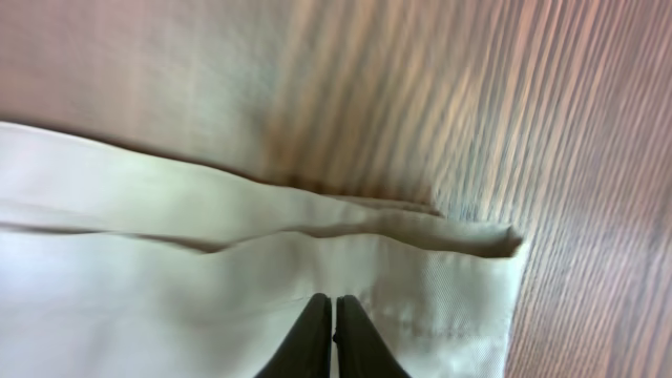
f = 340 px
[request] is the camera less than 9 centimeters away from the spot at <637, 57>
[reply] no
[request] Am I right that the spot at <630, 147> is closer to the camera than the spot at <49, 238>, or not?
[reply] no
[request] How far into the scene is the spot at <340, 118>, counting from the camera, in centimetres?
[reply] approximately 12.2 centimeters
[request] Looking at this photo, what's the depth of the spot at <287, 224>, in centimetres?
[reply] approximately 12.7 centimeters
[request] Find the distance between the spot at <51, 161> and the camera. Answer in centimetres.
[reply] approximately 11.3 centimeters
